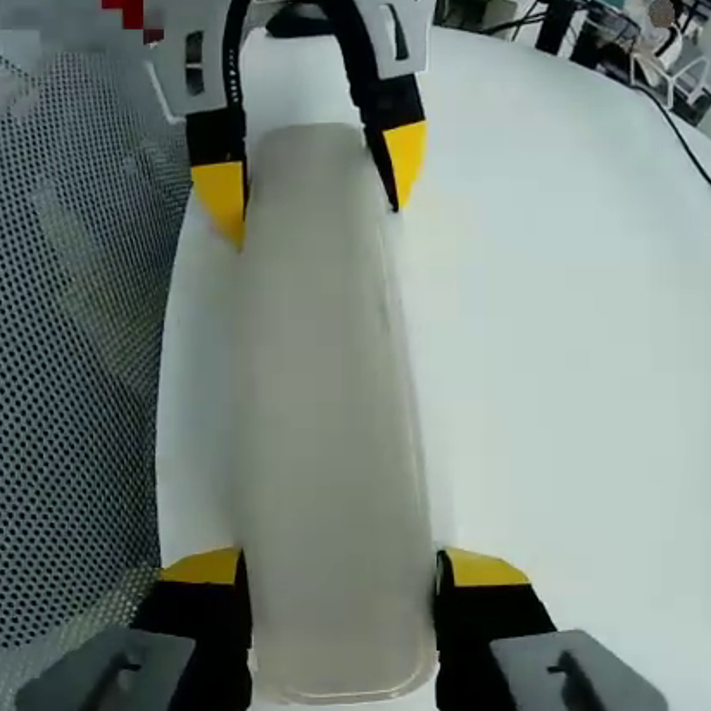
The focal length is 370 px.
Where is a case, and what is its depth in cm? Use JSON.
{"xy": [325, 368], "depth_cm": 11.0}
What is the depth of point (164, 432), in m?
0.138
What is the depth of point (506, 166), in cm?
17.9
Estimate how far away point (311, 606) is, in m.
0.089
